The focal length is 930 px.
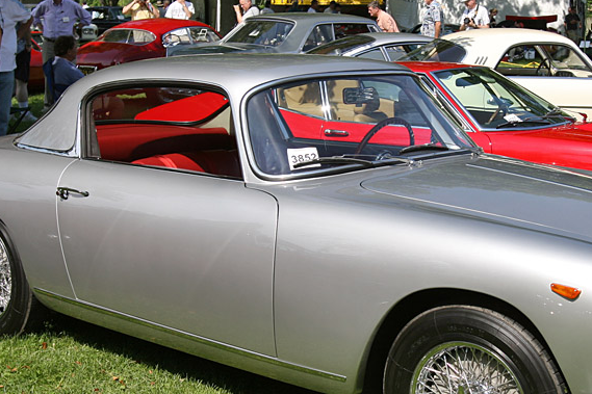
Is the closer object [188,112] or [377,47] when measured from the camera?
[188,112]

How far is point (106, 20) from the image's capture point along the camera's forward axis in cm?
3594

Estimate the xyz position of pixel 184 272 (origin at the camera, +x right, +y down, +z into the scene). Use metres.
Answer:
(-0.48, 0.33, 4.05)

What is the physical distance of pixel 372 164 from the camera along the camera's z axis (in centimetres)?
418

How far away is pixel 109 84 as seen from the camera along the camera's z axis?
479cm

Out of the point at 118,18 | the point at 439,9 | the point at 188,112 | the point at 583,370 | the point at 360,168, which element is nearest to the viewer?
the point at 583,370

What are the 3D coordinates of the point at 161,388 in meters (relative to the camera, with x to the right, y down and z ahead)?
(-0.64, 0.91, 4.49)

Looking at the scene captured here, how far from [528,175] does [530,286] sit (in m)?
1.21

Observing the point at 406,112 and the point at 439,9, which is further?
the point at 439,9

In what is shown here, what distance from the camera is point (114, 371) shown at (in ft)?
15.6

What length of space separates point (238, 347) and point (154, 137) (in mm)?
1773

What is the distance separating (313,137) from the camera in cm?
433

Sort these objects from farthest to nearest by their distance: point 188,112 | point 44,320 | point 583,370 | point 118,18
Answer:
point 118,18 → point 188,112 → point 44,320 → point 583,370

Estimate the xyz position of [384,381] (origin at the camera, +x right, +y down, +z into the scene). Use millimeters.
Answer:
(342, 713, 3563)

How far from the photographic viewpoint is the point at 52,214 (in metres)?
4.59

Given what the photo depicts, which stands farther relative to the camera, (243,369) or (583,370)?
(243,369)

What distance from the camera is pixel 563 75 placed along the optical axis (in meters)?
8.92

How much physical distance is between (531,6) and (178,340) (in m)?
28.6

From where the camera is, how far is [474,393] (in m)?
3.29

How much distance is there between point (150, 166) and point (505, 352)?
201 centimetres

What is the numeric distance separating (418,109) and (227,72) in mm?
1006

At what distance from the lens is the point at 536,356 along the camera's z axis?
3.08 meters

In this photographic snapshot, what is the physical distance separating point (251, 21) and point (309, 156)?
9.80 meters
